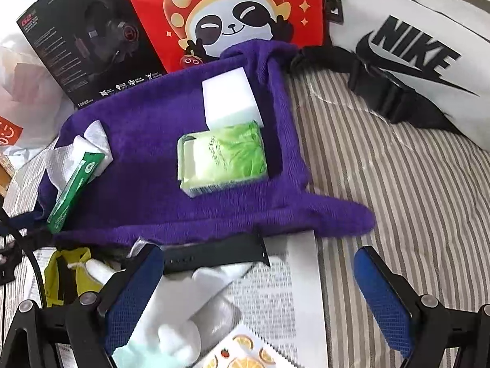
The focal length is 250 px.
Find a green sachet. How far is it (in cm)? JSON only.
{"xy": [74, 187], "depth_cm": 24.5}
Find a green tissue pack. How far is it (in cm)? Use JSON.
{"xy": [223, 156], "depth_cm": 20.0}
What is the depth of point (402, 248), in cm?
16.6
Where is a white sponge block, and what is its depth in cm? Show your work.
Location: (230, 102)
Opposite edges: (204, 112), (253, 96)
Apparent size = √((253 - 204)² + (112 - 96)²) = 52 px
Physical size ≈ 4.9 cm
Distance from the camera = focal length · physical size / apparent size = 250 · 4.9 / 52 = 23.6 cm
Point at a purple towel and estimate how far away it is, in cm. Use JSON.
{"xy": [157, 182], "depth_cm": 23.7}
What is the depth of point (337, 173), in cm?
21.2
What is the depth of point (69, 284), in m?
0.181
